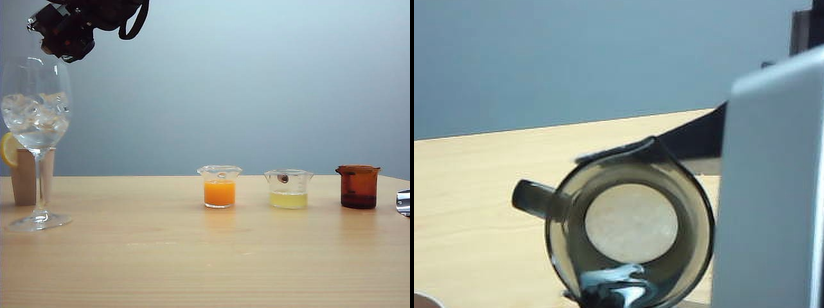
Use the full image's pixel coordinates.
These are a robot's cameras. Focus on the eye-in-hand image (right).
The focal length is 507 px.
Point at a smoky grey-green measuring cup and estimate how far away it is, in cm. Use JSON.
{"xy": [634, 237], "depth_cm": 19.6}
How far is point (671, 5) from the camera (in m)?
1.644
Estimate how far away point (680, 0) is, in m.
1.641
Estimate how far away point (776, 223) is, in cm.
9.6
